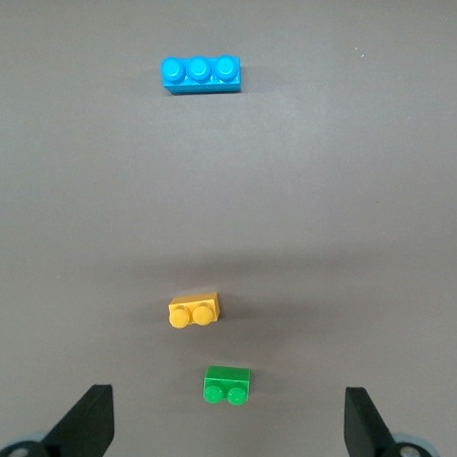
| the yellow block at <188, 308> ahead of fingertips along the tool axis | 35.6 cm |
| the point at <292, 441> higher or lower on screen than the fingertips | lower |
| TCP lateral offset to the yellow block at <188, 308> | 8.0 cm left |
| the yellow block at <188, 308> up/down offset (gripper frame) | 5.2 cm down |
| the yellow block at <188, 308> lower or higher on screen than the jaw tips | higher |
